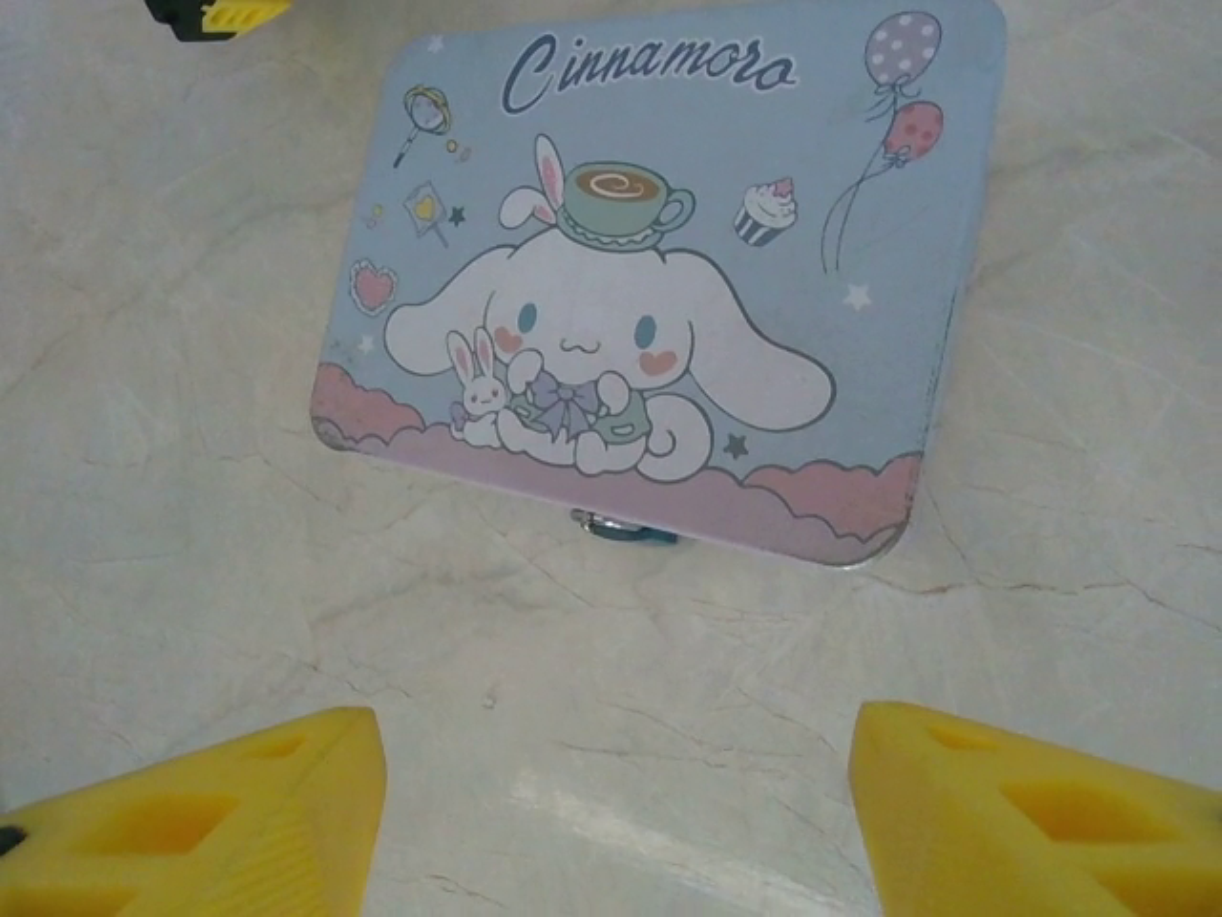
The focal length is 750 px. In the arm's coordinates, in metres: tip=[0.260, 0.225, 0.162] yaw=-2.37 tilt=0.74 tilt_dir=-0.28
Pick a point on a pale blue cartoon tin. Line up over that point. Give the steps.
Pale blue cartoon tin: pixel (650, 268)
Going straight down, the gripper lands at: (819, 651)
Gap right in the picture ≈ -0.022 m
Gap up in the picture ≈ 0.097 m
Picture right, in the arm's axes = (cos(yaw), sin(yaw)) = (cos(-2.37), sin(-2.37)) = (-0.717, -0.697)
Picture up, in the arm's axes = (-sin(yaw), cos(yaw)) = (0.697, -0.717)
Move = gap right × picture right + gap up × picture up = -0.022 × (-0.717, -0.697) + 0.097 × (0.697, -0.717) = (0.083, -0.054) m
Goal = tip + move = (0.260, 0.225) + (0.083, -0.054) = (0.343, 0.171) m
Length of the move = √(0.083² + (-0.054)²) = 0.099 m
Lined up before moving (within 0.02 m)? 0.099 ≥ 0.02, so no
